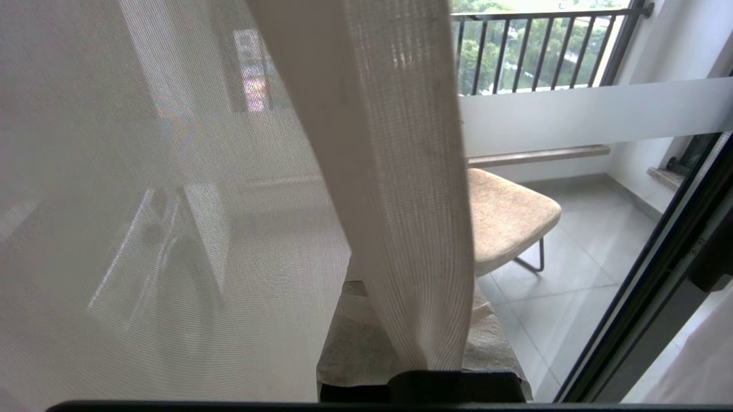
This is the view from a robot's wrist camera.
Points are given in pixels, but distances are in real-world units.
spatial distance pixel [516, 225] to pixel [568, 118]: 125 cm
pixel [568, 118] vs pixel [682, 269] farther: Pixel [682, 269]
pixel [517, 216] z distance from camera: 163 cm
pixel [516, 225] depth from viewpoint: 159 cm
